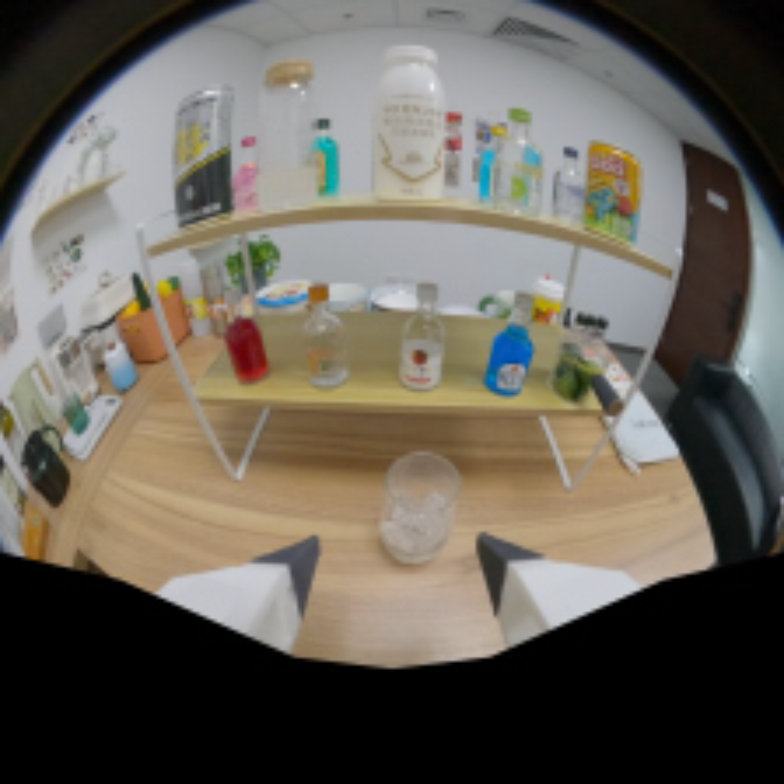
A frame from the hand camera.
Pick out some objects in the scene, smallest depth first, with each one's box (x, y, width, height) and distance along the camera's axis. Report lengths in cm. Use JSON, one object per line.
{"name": "clear glass bottle", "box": [494, 108, 48, 109], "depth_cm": 15.5}
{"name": "white bottle", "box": [553, 147, 31, 81], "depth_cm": 22.6}
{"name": "clear glass bottle", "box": [480, 126, 28, 77], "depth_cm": 23.2}
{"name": "clear glass bottle", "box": [312, 119, 28, 77], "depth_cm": 23.2}
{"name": "clear glass bottle", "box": [304, 284, 46, 104], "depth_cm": 25.4}
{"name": "clear glass bottle", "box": [486, 290, 50, 106], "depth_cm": 25.5}
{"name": "red liquor bottle", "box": [224, 294, 46, 91], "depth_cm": 26.3}
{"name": "clear glass bottle", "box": [399, 284, 45, 108], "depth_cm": 26.5}
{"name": "clear glass cup", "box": [378, 452, 84, 112], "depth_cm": 29.9}
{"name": "wooden two-tier shelf", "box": [140, 196, 539, 290], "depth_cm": 36.8}
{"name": "orange knife block", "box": [119, 290, 70, 74], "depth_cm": 55.0}
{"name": "clear glass bottle", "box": [200, 262, 28, 74], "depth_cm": 59.3}
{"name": "white bottle", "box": [178, 259, 32, 77], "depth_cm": 60.4}
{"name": "green plant", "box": [224, 234, 56, 53], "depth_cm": 124.3}

